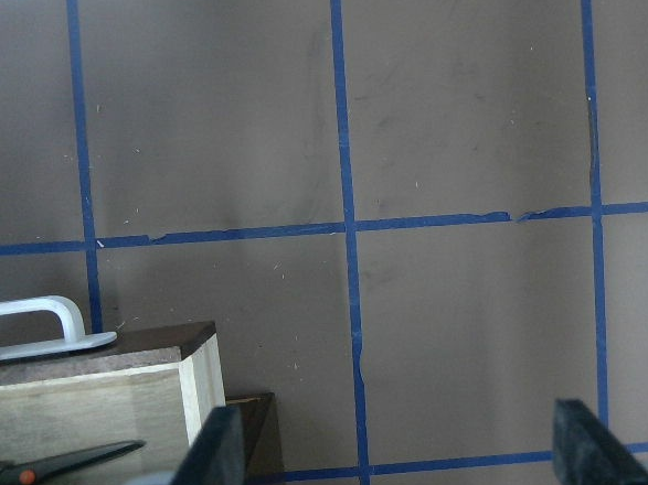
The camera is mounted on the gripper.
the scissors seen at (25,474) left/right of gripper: left
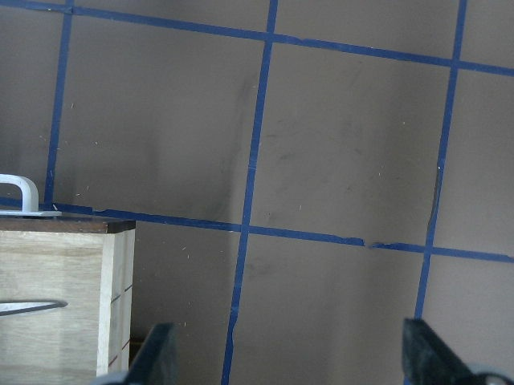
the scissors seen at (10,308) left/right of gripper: left
